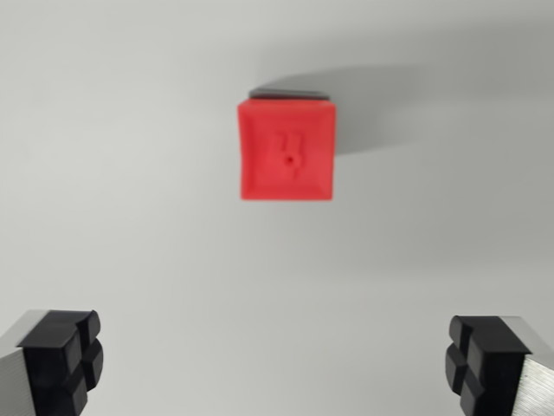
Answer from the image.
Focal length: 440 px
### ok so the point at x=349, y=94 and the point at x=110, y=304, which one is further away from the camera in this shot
the point at x=110, y=304

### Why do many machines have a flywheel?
A flywheel stores rotational energy and helps keep the machine's speed steady.

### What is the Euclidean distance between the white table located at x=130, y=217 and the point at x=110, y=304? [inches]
around 3.3 inches

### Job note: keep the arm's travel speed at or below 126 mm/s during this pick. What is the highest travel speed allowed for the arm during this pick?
126 mm/s

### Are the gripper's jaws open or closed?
Open

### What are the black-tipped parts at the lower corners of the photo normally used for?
They are used to grip and hold objects.

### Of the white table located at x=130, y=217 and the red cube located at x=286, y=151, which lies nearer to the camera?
the red cube

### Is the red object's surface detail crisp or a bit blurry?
A bit blurry

